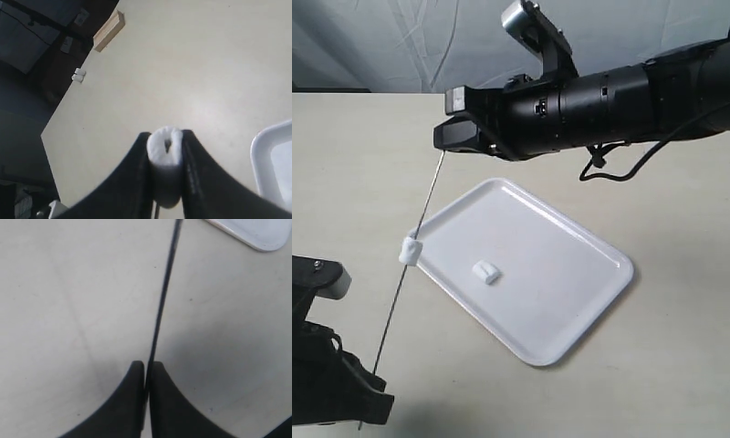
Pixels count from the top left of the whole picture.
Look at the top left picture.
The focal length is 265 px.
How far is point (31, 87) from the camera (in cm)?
175.2
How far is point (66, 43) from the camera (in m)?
1.706
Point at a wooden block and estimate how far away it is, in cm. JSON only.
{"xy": [109, 31], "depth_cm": 70.2}
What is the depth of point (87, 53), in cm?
161.3
